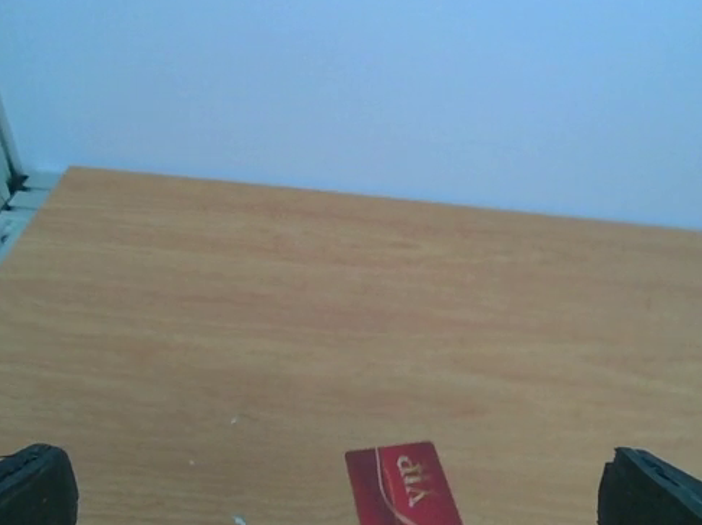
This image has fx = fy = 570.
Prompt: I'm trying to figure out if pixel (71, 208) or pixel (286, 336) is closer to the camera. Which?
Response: Pixel (286, 336).

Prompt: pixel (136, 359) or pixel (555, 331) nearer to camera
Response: Pixel (136, 359).

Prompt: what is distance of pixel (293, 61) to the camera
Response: 43.9 cm.

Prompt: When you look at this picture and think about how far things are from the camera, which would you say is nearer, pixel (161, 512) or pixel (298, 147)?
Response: Pixel (161, 512).

